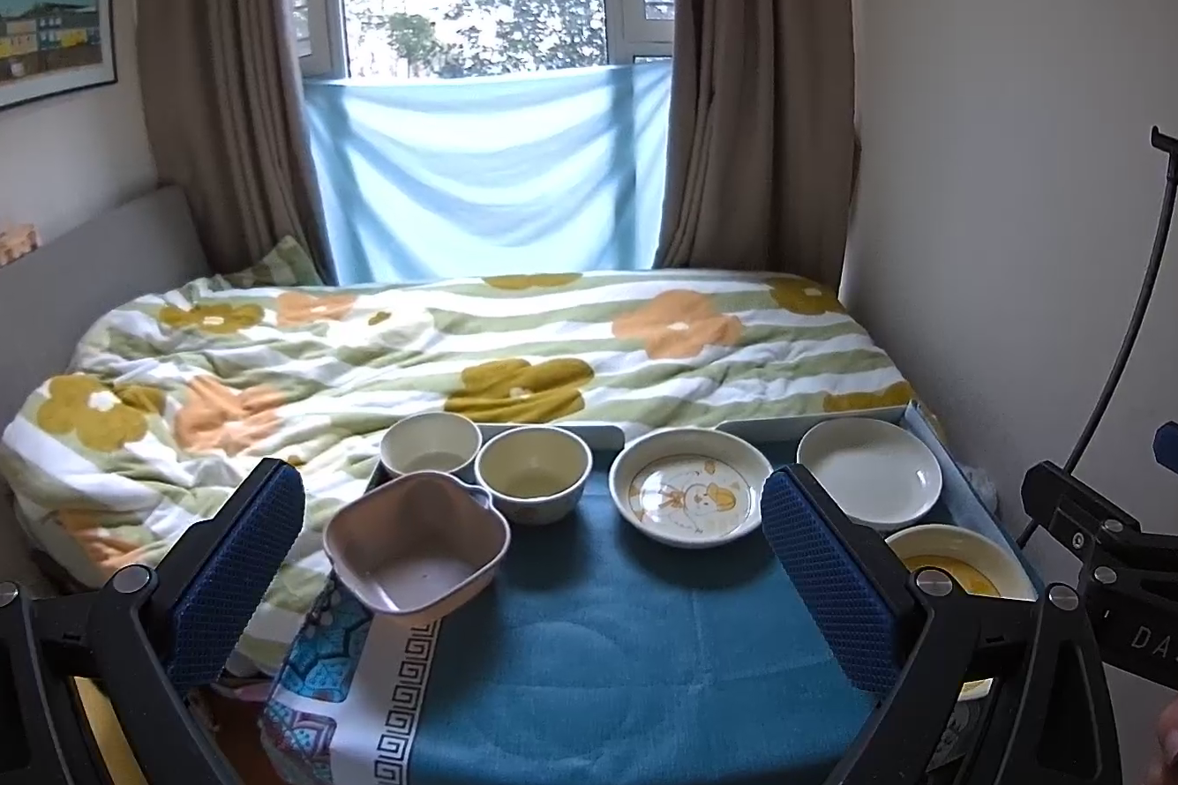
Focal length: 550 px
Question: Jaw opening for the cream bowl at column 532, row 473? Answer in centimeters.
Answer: 11.3 cm.

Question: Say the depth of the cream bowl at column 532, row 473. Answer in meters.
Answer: 0.560 m.

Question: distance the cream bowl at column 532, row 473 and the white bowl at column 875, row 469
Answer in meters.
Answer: 0.392 m.

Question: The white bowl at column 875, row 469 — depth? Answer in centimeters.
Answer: 51.3 cm.

